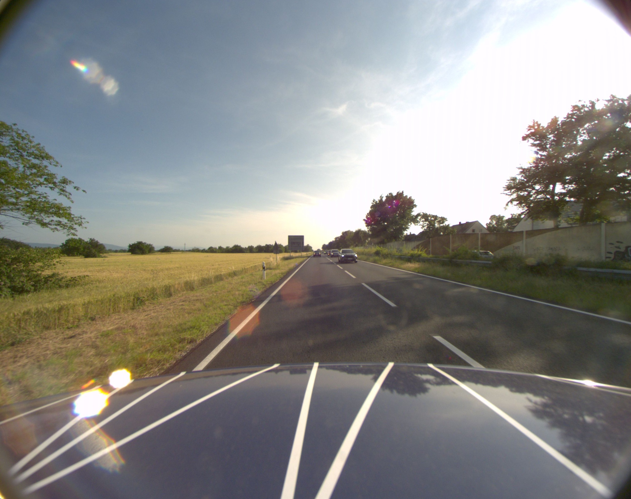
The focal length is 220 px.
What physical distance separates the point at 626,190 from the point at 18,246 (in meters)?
42.1

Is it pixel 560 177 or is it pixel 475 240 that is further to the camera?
pixel 475 240

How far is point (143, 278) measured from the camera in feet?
48.6

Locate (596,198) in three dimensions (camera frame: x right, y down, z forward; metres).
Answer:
(26.52, -5.04, 21.01)

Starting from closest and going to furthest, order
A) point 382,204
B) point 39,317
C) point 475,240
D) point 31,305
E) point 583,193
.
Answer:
point 39,317 < point 31,305 < point 583,193 < point 475,240 < point 382,204

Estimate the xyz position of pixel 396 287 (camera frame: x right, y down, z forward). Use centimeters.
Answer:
(337, 148, 936)

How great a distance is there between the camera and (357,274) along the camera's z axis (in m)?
13.8

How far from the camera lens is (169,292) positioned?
1015 centimetres

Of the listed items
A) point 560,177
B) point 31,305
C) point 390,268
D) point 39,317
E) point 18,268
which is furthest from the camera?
point 560,177

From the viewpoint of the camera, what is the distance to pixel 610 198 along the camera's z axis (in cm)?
1970

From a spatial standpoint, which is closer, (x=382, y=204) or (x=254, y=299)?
(x=254, y=299)

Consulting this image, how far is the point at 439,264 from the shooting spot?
14.9m

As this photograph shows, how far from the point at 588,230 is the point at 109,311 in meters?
29.6

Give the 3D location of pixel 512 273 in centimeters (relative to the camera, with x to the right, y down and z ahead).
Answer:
(814, 90, 921)

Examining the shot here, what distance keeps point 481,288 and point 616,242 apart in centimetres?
1653

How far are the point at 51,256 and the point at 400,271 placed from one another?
19.0 m

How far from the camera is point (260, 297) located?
8.19 meters

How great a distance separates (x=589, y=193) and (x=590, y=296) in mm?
25237

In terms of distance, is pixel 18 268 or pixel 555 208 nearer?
pixel 18 268

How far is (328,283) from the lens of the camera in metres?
10.7

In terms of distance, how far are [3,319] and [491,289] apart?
1348cm

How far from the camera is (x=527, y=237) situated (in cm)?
2201

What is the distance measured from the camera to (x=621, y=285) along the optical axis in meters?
6.34
